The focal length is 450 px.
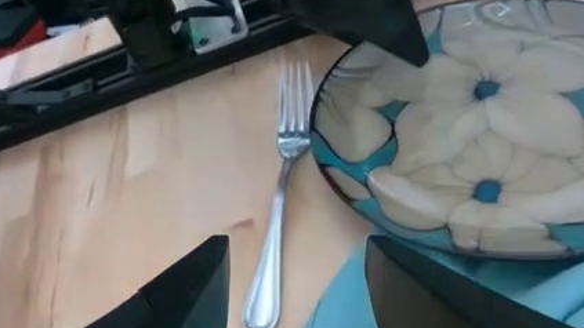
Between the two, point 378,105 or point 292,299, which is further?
point 378,105

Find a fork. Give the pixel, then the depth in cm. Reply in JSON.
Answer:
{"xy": [275, 230], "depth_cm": 27.5}

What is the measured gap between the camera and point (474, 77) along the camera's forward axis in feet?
1.05

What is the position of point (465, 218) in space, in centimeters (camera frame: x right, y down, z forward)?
(9.5, 3.0, 25.2)

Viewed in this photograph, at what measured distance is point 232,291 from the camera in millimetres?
258

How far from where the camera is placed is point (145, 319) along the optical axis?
6.2 centimetres

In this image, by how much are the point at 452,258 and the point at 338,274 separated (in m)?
0.06

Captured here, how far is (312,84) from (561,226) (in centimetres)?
19.8

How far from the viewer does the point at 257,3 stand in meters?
0.42

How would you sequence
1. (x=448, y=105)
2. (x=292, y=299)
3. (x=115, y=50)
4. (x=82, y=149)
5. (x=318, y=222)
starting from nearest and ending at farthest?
(x=292, y=299) → (x=318, y=222) → (x=448, y=105) → (x=82, y=149) → (x=115, y=50)

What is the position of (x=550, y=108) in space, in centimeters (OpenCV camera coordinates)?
(15.9, -3.4, 29.0)

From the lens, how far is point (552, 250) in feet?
0.70

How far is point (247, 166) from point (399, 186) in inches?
4.24

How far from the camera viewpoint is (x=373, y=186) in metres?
0.27

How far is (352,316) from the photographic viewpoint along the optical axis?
0.21m

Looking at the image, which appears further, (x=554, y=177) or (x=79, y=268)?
(x=79, y=268)

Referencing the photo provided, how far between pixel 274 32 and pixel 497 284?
0.28 m

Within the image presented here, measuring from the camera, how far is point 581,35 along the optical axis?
0.996 feet
